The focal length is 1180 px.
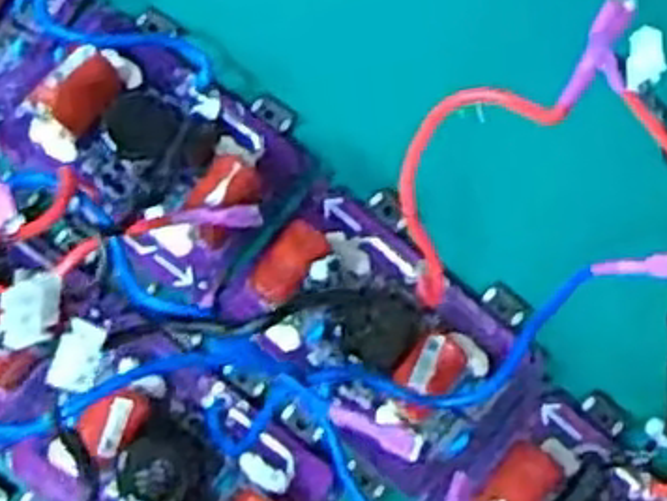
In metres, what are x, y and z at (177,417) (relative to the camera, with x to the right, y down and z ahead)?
(-0.052, 0.055, 0.390)

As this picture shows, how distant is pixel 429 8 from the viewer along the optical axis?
438mm

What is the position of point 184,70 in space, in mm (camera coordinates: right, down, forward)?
(-52, -63, 411)

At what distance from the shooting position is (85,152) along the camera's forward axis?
0.40 m

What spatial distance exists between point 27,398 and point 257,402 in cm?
7.7

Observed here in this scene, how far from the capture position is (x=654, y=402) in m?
0.40

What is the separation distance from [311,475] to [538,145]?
0.14 metres

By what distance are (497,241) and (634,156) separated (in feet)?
0.19

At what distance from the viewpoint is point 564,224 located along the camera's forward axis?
42.2cm

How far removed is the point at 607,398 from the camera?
15.62 inches

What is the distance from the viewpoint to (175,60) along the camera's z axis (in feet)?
1.35

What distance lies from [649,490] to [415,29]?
18.3cm

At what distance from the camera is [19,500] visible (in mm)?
391

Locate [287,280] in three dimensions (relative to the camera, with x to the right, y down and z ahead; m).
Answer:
(-0.015, 0.009, 0.377)

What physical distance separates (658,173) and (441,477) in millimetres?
134

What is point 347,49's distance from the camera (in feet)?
1.42

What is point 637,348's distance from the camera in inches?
15.73
